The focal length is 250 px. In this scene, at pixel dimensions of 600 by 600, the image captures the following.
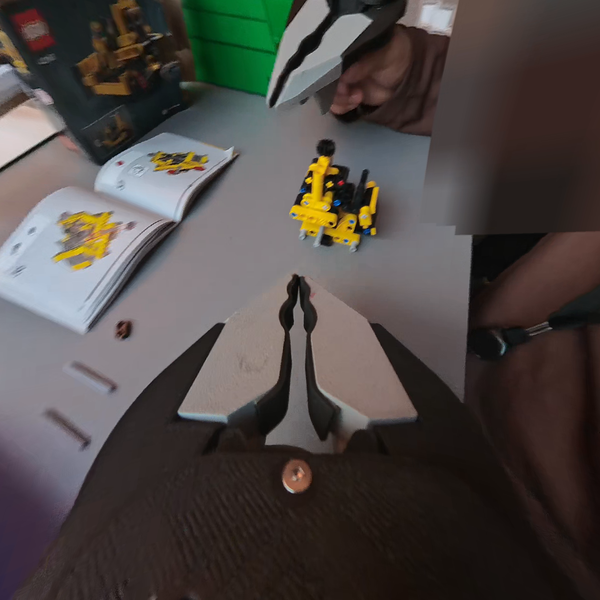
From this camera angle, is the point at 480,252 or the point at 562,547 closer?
the point at 562,547

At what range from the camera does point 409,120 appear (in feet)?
0.992

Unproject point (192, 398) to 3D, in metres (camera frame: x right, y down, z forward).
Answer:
(-0.029, 0.027, 0.069)

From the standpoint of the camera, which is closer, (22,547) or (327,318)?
(327,318)

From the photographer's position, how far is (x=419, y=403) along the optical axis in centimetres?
6.8

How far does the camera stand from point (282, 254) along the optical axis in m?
0.228

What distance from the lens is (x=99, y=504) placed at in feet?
0.161

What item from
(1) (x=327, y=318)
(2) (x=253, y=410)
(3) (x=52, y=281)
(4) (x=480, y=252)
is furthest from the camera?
(4) (x=480, y=252)

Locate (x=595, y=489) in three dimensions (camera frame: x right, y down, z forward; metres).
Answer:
(0.172, 0.110, 0.146)

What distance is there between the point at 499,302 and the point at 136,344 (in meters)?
0.332

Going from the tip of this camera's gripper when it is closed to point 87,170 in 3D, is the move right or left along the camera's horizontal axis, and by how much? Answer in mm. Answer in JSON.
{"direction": "left", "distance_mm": 231}

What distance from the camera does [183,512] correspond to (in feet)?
0.147

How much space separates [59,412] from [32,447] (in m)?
0.021

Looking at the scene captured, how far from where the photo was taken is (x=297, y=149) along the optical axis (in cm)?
30.0

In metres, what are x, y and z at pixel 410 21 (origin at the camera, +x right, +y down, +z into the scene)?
(0.187, -0.473, 0.428)

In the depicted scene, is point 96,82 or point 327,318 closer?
point 327,318

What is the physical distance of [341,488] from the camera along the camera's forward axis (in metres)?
0.048

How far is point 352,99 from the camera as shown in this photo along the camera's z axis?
0.280m

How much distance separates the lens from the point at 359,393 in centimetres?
7.0

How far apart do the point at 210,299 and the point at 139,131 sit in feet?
0.812

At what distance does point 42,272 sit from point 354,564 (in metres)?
0.273

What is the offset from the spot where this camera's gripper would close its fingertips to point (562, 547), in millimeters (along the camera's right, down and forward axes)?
(164, 170, 5)

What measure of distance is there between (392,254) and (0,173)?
416mm

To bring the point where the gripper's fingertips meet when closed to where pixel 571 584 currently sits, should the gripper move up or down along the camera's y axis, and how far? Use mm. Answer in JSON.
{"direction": "down", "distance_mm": 61}

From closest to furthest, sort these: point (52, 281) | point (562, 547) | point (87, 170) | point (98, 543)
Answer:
point (98, 543) < point (562, 547) < point (52, 281) < point (87, 170)

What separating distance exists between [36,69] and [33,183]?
0.113 metres

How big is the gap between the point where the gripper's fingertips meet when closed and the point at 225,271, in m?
0.093
